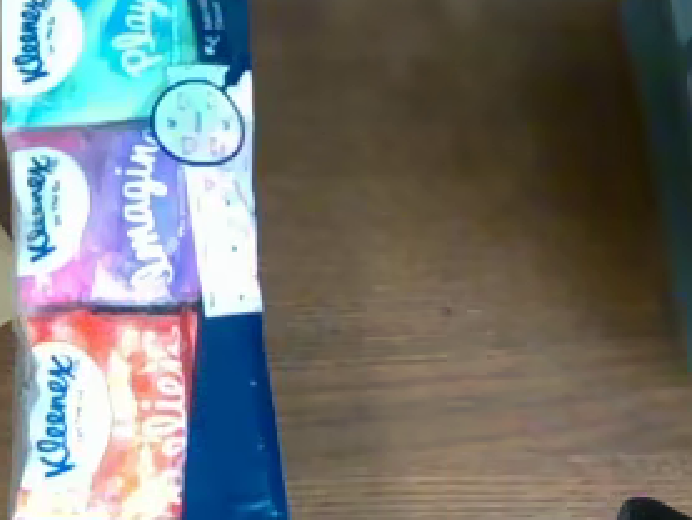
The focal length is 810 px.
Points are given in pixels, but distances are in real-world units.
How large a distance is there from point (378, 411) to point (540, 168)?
0.109 meters

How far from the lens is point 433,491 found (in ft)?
0.894

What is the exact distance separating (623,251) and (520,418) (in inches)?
2.90

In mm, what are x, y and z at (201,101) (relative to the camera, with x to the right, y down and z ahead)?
(-41, -44, 224)

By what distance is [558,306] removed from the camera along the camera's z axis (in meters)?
0.299

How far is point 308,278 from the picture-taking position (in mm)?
283

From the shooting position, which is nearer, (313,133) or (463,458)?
(463,458)

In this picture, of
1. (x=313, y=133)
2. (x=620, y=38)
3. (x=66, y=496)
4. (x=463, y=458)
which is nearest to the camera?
(x=66, y=496)

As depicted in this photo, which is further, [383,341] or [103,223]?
[383,341]

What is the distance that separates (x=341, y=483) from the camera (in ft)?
0.874

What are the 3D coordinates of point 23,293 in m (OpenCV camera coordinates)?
(-0.084, 0.009, 0.201)

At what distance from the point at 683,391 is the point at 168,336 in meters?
0.188

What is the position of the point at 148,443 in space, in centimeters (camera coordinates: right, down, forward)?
(-4.9, 4.6, 19.7)

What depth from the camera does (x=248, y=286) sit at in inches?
8.39

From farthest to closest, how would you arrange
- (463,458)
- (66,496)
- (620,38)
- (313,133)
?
(620,38) → (313,133) → (463,458) → (66,496)

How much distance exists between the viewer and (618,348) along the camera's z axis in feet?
0.983

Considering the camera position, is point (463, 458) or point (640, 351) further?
point (640, 351)

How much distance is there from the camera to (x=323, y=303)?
281 millimetres

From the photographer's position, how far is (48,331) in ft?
0.652

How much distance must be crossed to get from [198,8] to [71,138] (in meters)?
0.056

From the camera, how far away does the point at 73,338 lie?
0.199 m

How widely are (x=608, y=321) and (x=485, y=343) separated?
45 mm

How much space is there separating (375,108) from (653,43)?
0.316 feet
